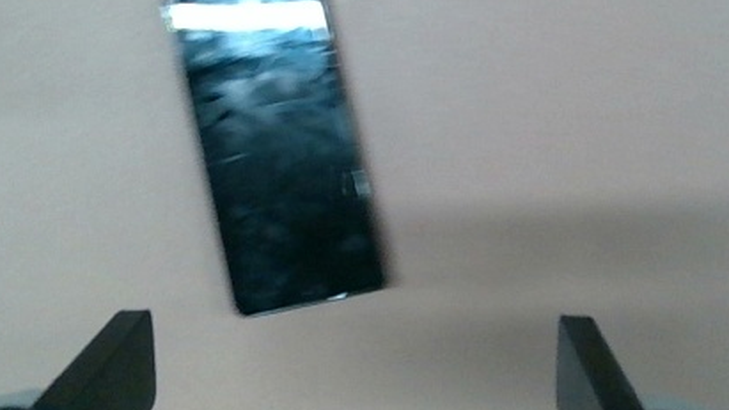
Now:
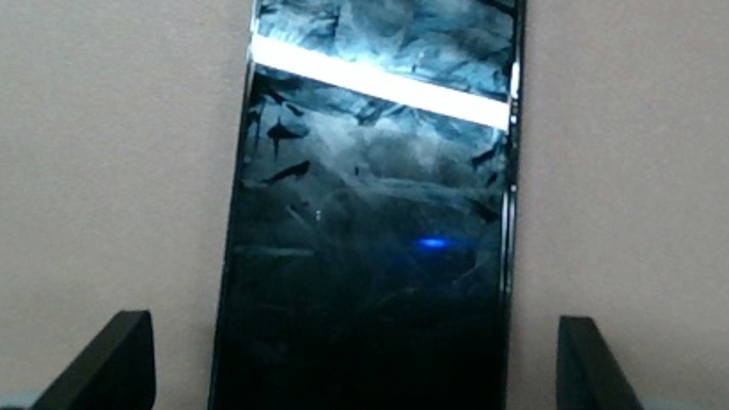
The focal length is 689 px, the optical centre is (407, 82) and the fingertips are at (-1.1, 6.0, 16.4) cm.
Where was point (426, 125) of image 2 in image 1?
[283, 70]
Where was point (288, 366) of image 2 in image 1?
[255, 213]
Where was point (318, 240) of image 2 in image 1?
[248, 147]
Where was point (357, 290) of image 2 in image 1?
[274, 166]
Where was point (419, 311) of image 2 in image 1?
[311, 165]
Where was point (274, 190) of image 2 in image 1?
[217, 129]
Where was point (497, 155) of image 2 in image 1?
[325, 75]
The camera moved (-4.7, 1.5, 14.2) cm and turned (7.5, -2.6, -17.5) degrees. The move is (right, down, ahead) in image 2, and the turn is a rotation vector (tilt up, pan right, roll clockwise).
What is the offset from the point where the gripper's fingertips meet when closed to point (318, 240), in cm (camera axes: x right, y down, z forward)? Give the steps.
Same point in image 1: (248, 147)
Lens distortion: small
With the camera's turn undone = (248, 147) rotated by (-7.5, 2.6, 17.5) degrees = (252, 190)
Parallax in x = 252 − 318 = -66 px
Pixels from centre = 252 − 407 = -155 px
Depth = (focal length × move right − pixels from centre × move ahead) ÷ parallax = (689 × (-4.7) − (-155) × 14.2) ÷ (-66) = (-3238.3 − (-2201)) ÷ (-66) = -1037.3 ÷ (-66) = 15.7 cm
Right of the camera = (x − centre x) × depth ÷ focal length = (318 − 407) × 15.7 ÷ 689 = -2.0 cm
Down from the camera = (y − centre y) × depth ÷ focal length = (240 − 82) × 15.7 ÷ 689 = 3.6 cm
Offset = (right, down, depth) − fingertips = (-2.0, 3.6, 15.7) − (-1.1, 6.0, 16.4) = (-0.9, -2.4, -0.7) cm
If I closed now, would that point be between the fingertips? no
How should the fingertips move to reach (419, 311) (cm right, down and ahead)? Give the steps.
Same point in image 1: (311, 165)
Lens distortion: small
With the camera's turn undone = (311, 165) rotated by (-7.5, 2.6, 17.5) degrees = (306, 227)
Parallax in x = 306 − 419 = -113 px
Pixels from centre = 306 − 407 = -101 px
Depth = (focal length × move right − pixels from centre × move ahead) ÷ parallax = (689 × (-4.7) − (-101) × 14.2) ÷ (-113) = (-3238.3 − (-1434.2)) ÷ (-113) = -1804.1 ÷ (-113) = 16.0 cm
Right of the camera = (x − centre x) × depth ÷ focal length = (419 − 407) × 16.0 ÷ 689 = 0.3 cm
Down from the camera = (y − centre y) × depth ÷ focal length = (311 − 82) × 16.0 ÷ 689 = 5.3 cm
Offset = (right, down, depth) − fingertips = (0.3, 5.3, 16.0) − (-1.1, 6.0, 16.4) = (1.4, -0.7, -0.4) cm
If I closed now, would that point be between the fingertips? yes
